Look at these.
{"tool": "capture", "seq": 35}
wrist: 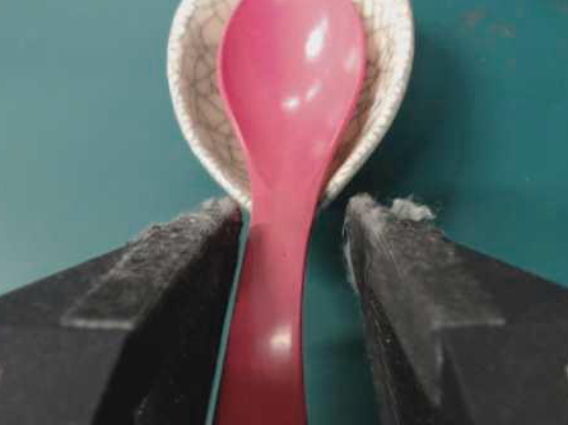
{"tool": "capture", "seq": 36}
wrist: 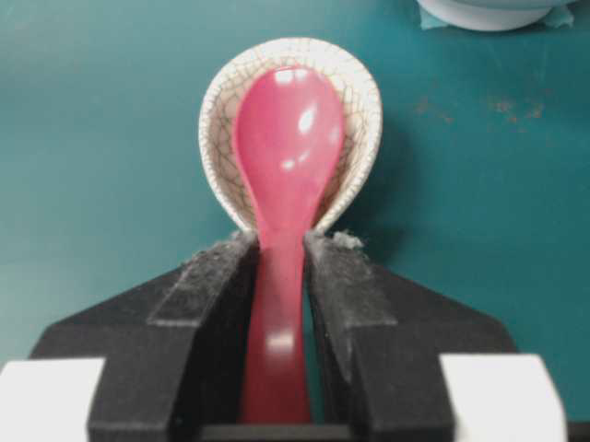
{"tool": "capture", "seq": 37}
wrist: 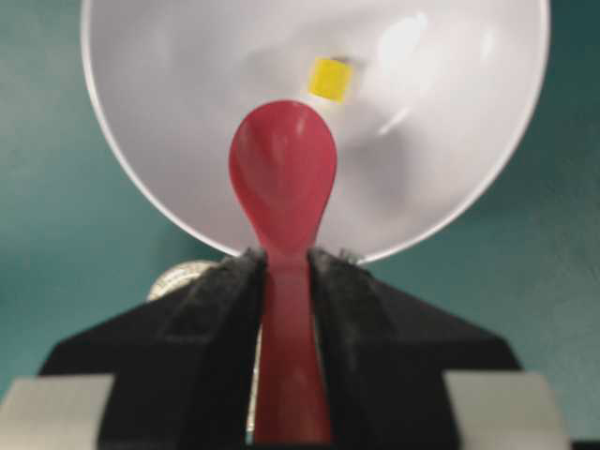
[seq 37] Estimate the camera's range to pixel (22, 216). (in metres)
0.31 m
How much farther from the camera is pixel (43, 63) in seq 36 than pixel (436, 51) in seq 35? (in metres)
0.04 m
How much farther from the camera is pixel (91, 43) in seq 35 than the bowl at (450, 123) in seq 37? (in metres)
0.03 m
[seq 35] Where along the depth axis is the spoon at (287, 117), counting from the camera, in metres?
0.20 m
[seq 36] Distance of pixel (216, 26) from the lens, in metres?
0.28 m
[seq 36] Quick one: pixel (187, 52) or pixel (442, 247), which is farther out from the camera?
Pixel (187, 52)
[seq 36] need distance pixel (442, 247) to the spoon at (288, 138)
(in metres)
0.06 m
